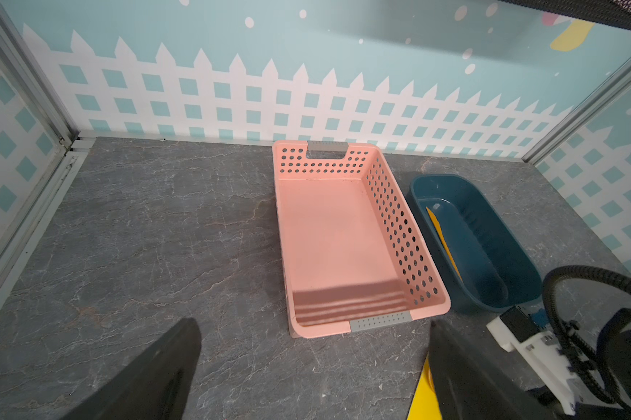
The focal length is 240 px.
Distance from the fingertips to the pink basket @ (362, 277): thirty-two centimetres.
